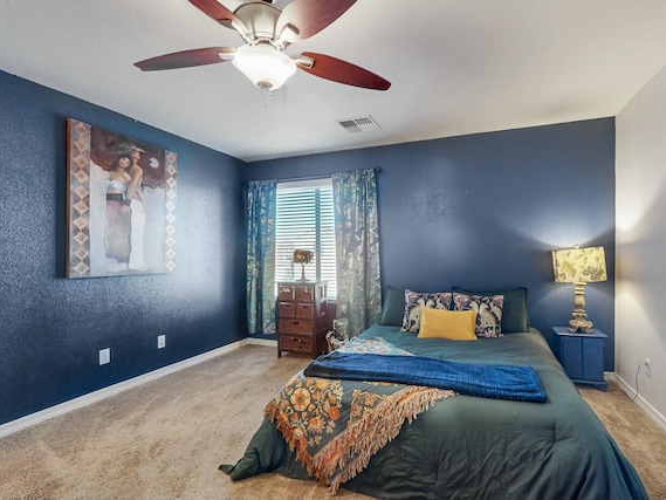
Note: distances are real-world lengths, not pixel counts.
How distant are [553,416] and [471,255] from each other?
8.06 ft

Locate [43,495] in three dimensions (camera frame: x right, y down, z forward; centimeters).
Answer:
(-147, 125, 182)

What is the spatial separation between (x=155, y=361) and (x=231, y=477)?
2.07 metres

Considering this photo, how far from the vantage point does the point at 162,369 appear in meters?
3.71

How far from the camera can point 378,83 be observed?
6.46 ft

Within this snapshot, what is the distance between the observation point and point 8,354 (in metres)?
2.50

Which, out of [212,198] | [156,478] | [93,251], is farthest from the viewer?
[212,198]

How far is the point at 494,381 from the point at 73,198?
324cm

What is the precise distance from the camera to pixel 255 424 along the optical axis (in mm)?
2664

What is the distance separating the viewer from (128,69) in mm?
2519

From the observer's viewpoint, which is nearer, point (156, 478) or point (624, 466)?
point (624, 466)

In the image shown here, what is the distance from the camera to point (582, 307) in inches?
135

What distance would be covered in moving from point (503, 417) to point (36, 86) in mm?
3748

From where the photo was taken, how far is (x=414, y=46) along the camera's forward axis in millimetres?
2319

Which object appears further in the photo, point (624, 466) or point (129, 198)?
point (129, 198)

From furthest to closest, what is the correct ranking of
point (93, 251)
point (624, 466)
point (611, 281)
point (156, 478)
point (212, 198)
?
point (212, 198) > point (611, 281) > point (93, 251) > point (156, 478) > point (624, 466)

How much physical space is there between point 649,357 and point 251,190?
4319 mm

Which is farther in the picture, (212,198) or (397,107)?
(212,198)

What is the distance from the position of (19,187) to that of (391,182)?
3463 mm

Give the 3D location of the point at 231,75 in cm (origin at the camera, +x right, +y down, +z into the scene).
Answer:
(-74, -126, 264)

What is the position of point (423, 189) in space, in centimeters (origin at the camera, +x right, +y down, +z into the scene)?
(101, -69, 423)

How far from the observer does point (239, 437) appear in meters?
2.47

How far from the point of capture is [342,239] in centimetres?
447
